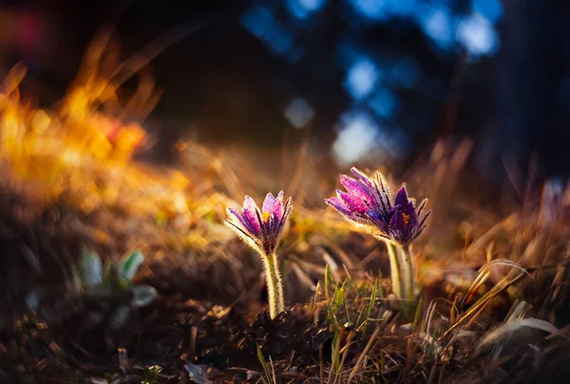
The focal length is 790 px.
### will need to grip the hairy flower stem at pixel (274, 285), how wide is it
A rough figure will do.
11 mm

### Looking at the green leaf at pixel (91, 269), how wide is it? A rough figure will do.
18 mm

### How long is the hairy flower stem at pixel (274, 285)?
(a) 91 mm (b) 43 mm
(b)

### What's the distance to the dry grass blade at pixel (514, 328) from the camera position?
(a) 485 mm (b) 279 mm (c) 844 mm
(a)

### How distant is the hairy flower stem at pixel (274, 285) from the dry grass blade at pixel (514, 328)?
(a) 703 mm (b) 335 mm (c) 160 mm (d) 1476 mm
(c)

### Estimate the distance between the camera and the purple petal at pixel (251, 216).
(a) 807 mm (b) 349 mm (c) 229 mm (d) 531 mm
(d)

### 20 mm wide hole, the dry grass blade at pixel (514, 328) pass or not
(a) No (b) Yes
(b)

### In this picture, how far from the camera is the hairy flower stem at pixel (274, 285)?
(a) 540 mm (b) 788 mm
(a)

